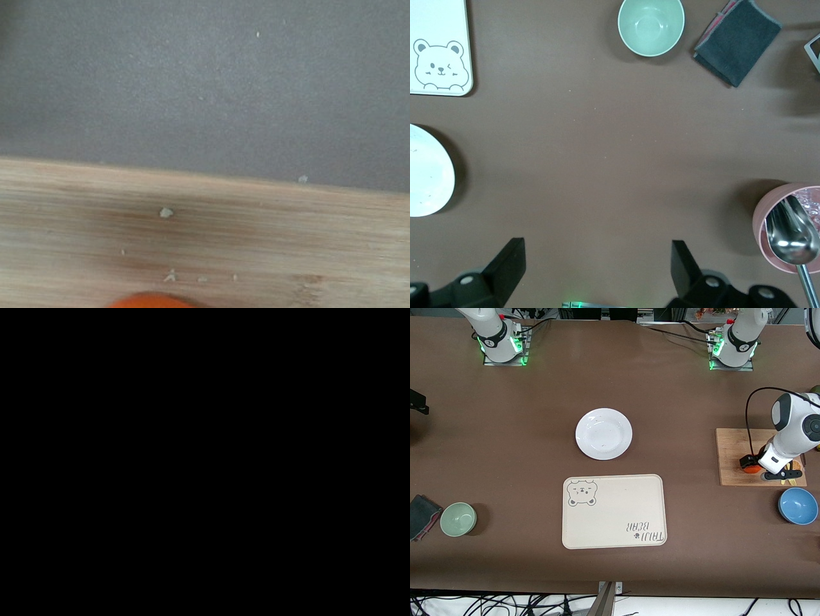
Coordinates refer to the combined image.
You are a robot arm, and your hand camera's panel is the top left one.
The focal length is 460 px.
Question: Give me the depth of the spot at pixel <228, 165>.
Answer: Approx. 18.6 centimetres.

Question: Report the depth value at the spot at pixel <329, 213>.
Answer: Approx. 17.7 centimetres.

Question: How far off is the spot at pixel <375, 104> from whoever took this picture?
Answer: Approx. 18.9 centimetres.

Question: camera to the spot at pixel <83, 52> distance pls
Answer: Approx. 18.3 centimetres.

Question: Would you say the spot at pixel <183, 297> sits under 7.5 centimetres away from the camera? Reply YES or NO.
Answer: NO.

